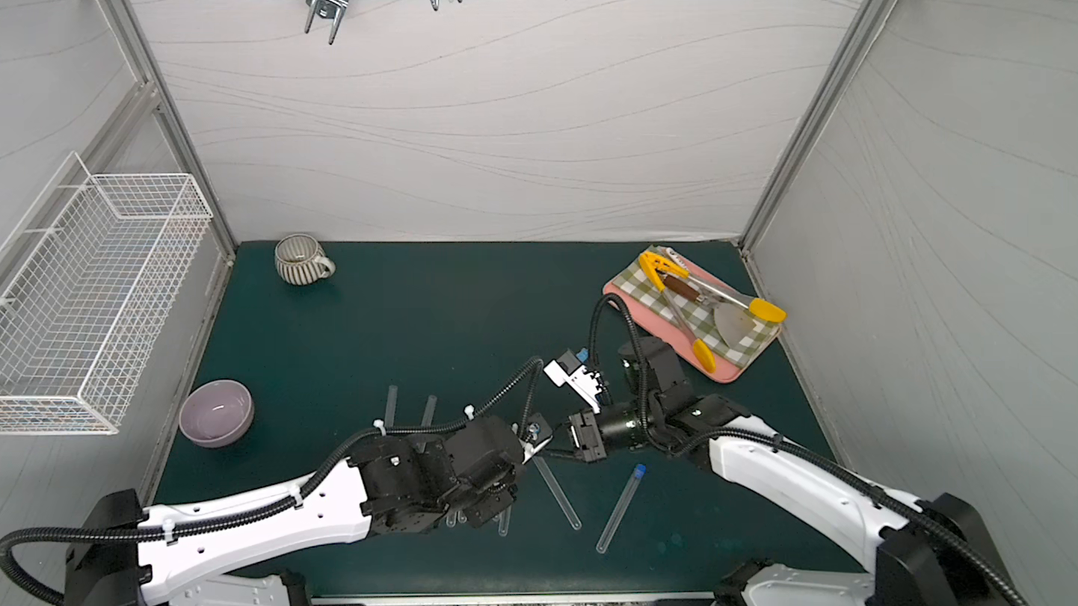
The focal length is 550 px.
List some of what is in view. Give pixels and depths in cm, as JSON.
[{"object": "purple bowl", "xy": [219, 413], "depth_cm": 93.8}, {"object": "striped ceramic cup", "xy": [299, 256], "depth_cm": 119.6}, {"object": "yellow handled metal tongs", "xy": [659, 268], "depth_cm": 116.4}, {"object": "green white checkered cloth", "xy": [720, 322], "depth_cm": 107.6}, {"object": "pink plastic tray", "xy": [709, 274], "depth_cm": 117.2}, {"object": "brown handled metal spatula", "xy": [734, 323], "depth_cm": 108.9}]
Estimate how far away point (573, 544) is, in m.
0.82
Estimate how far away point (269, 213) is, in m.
1.20
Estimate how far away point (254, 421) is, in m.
0.93
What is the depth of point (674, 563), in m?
0.83
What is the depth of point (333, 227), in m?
1.22
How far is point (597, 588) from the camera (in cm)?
79.4
